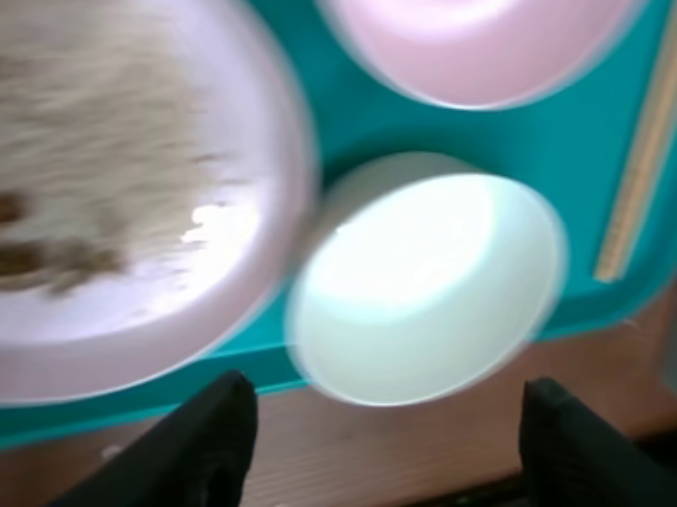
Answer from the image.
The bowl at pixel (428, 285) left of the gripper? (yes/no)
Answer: No
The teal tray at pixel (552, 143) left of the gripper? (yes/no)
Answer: No
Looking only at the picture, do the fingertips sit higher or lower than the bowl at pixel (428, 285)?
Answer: Lower
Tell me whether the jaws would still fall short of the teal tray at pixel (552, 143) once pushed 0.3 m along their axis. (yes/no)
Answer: No
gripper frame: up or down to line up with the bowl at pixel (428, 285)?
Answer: down
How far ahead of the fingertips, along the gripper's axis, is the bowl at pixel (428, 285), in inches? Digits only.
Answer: 6.4
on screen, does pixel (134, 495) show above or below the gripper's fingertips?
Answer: Below
